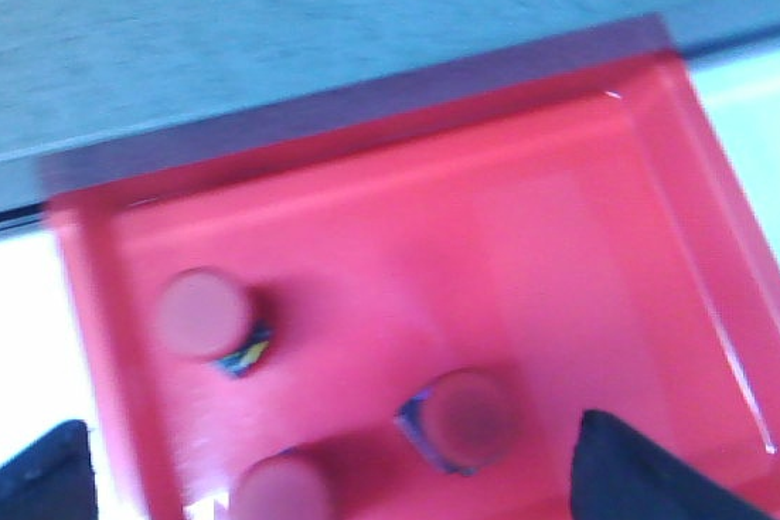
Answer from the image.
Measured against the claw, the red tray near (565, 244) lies right.
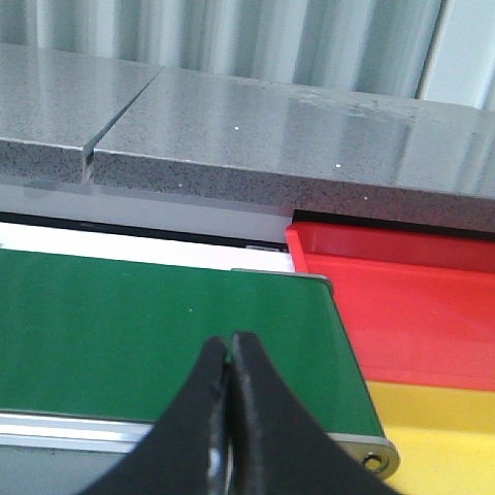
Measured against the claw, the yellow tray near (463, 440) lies right.
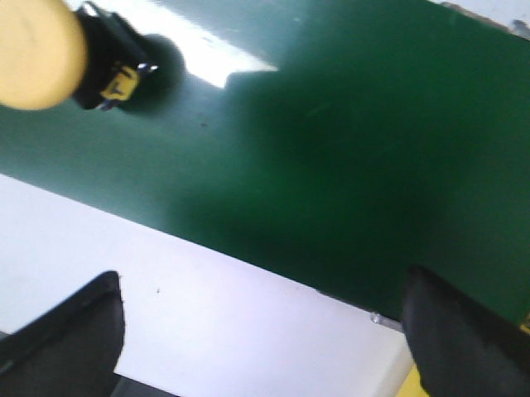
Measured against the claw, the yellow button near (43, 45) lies left.
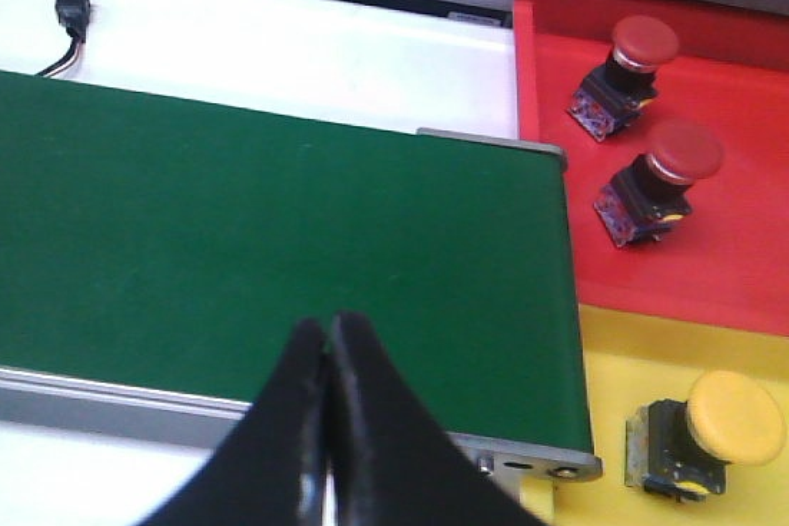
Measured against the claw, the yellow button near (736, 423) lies right.
